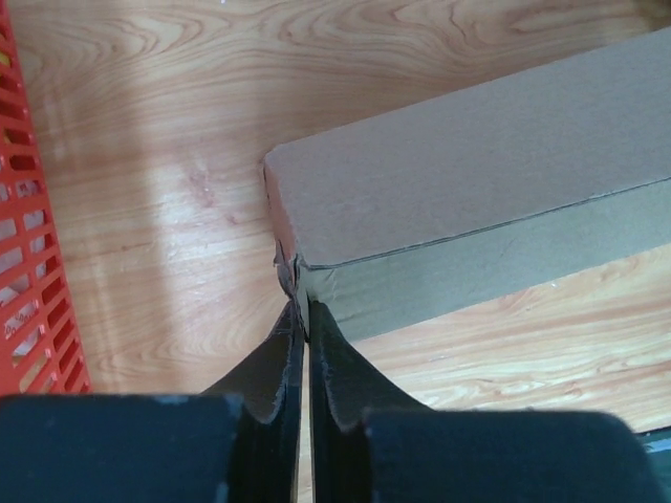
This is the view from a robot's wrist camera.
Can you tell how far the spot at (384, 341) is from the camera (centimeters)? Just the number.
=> 35.8
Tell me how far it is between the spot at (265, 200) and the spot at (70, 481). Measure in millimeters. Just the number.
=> 294
